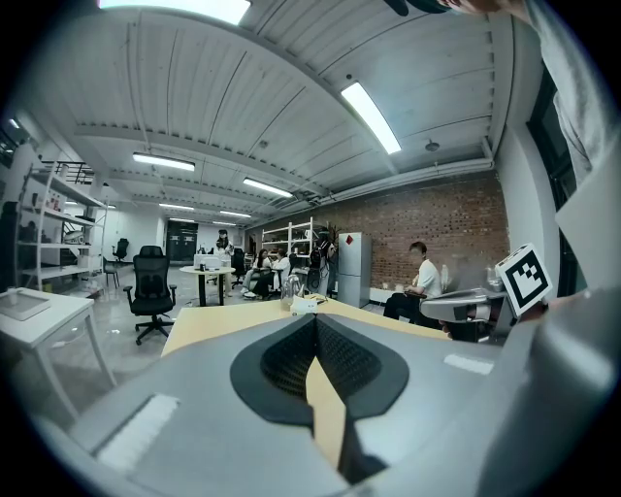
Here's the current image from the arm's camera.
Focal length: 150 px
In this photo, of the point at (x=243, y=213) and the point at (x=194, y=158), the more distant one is the point at (x=243, y=213).
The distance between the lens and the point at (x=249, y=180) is 2.61 m.
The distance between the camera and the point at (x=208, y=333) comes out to 0.47 m.
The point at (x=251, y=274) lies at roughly 3.14 m from the camera.
